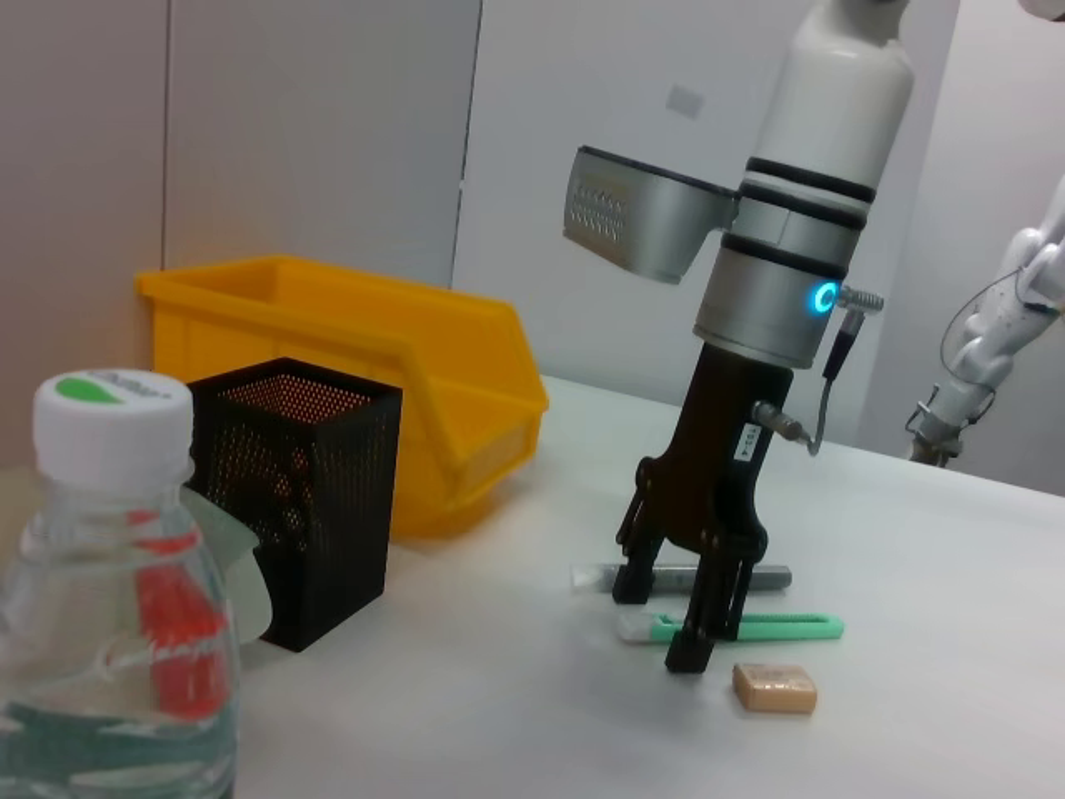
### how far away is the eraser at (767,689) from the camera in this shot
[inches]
17.9 inches

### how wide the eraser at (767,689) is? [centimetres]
2.1 centimetres

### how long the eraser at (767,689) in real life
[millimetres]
36 millimetres

